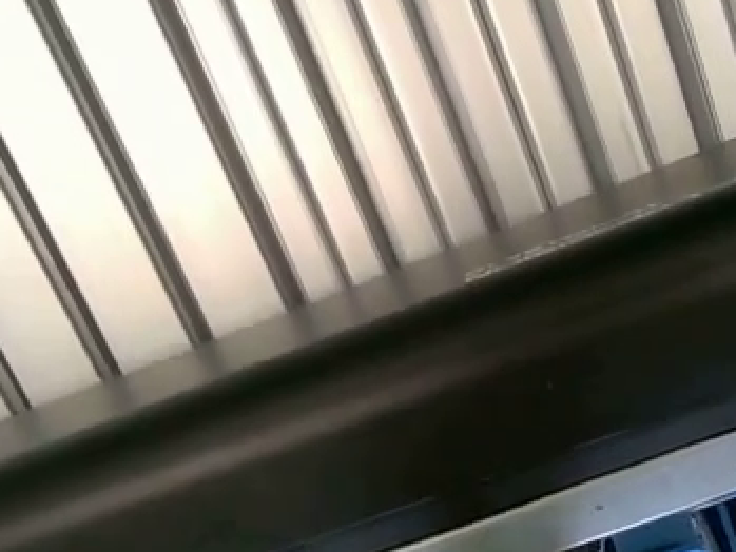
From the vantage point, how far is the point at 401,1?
29.8 cm

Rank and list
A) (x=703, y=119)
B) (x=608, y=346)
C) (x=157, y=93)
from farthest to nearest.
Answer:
1. (x=157, y=93)
2. (x=703, y=119)
3. (x=608, y=346)

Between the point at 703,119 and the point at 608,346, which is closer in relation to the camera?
the point at 608,346

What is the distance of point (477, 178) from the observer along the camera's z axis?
30.5cm

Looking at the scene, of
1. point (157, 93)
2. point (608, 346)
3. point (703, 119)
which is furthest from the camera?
point (157, 93)

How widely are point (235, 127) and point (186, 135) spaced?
0.018 metres

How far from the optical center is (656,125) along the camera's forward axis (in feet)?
0.964

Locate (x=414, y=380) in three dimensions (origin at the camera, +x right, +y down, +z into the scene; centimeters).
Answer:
(0.8, 1.8, 14.3)

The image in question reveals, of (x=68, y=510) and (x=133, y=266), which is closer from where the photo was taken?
(x=68, y=510)

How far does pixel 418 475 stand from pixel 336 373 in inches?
0.90

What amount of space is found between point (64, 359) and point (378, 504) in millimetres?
225

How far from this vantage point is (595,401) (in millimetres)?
137

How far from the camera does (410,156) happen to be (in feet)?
1.006

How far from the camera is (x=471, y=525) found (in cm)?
14.4

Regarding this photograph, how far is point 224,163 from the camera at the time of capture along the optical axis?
316 mm

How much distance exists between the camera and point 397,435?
14.3 centimetres

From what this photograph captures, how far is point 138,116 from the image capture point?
0.316 metres

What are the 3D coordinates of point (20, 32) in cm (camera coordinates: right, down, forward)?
(-12.0, -8.4, 31.6)

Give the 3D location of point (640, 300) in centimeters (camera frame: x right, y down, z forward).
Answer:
(4.6, 0.4, 13.6)

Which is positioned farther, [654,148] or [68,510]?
[654,148]

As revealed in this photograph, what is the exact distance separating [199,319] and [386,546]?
19.5 cm

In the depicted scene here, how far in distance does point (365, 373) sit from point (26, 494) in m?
0.068

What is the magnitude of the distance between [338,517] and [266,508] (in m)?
0.013
